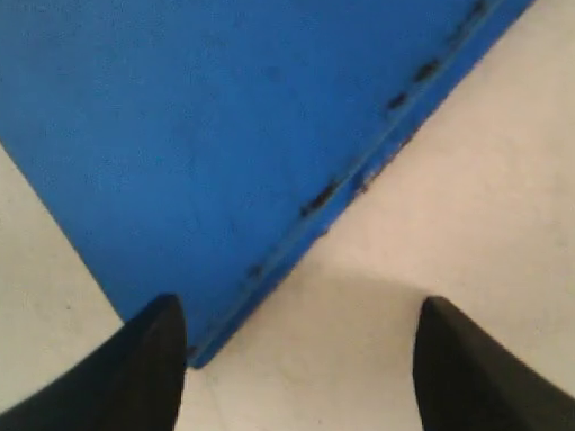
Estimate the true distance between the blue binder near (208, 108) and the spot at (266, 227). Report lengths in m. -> 0.033
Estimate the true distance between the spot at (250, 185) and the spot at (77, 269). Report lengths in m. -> 0.116
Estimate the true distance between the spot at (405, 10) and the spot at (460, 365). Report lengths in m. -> 0.064
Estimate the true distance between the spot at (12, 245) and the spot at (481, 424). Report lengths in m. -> 0.225
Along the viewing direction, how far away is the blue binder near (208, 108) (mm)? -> 138
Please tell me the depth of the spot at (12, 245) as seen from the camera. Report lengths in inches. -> 9.9
